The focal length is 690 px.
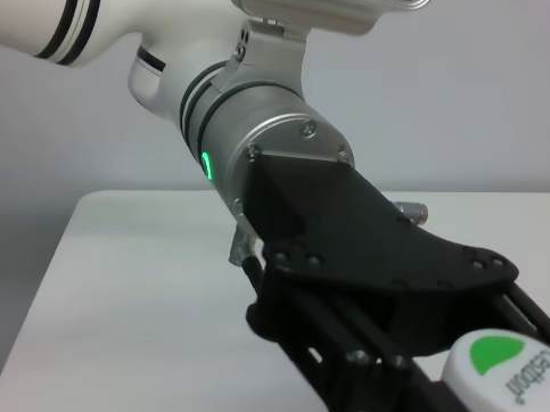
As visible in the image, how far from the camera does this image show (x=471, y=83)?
72.3 centimetres

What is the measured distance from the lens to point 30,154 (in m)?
0.726

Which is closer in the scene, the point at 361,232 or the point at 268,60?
the point at 361,232

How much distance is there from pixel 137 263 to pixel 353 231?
41.3 cm

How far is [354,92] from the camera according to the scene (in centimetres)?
71.8

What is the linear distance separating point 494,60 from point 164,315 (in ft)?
1.396

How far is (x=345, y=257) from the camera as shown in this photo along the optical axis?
217mm

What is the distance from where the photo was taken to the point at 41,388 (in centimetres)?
47.4

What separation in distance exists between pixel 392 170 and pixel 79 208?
1.110ft

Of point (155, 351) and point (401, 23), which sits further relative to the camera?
point (401, 23)

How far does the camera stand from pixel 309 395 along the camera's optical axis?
47.6 centimetres

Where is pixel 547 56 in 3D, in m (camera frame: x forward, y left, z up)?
(0.714, -0.281, 0.155)

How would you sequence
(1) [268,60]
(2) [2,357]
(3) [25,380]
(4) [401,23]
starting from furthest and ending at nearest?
(2) [2,357], (4) [401,23], (3) [25,380], (1) [268,60]

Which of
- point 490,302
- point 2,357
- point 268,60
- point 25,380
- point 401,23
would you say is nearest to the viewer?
point 490,302

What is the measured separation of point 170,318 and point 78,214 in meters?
0.201

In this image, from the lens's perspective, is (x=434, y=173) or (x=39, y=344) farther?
(x=434, y=173)

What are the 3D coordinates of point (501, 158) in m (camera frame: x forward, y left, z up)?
(0.771, -0.253, 0.053)

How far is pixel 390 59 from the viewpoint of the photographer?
0.703 metres

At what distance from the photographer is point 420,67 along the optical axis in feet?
2.328

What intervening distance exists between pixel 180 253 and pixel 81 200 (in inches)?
5.88

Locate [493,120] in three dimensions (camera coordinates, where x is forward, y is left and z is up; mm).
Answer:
(746, -236, 93)

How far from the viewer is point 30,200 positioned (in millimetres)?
753

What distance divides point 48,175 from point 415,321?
0.605 m
